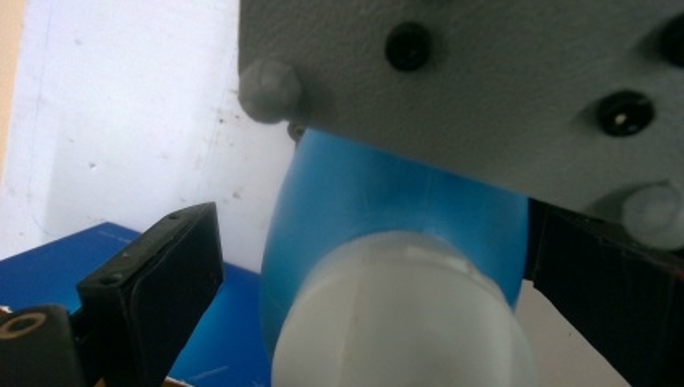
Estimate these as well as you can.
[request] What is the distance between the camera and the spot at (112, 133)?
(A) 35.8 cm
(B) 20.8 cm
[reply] A
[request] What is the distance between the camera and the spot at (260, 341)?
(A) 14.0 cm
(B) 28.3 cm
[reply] B
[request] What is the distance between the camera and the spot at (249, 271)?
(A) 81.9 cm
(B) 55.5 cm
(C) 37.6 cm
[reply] C
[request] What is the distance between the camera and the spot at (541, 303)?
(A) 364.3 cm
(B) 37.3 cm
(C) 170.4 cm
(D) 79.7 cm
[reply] B
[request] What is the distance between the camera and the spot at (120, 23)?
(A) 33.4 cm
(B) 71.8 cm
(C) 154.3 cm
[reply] A
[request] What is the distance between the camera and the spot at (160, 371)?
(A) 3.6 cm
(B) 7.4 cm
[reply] B
